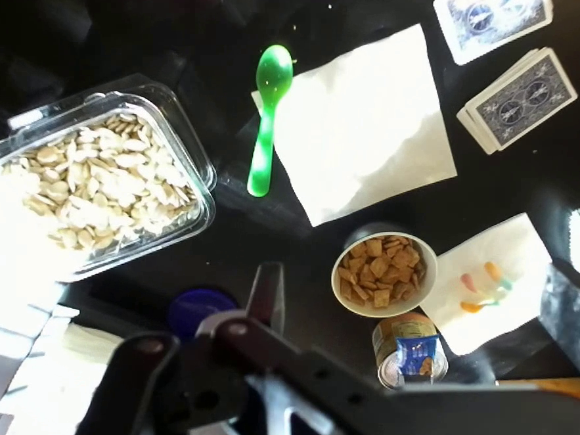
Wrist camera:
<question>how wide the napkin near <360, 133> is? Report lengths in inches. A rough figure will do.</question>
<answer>7 in.</answer>
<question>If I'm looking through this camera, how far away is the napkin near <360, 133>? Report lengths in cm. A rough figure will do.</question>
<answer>48 cm.</answer>
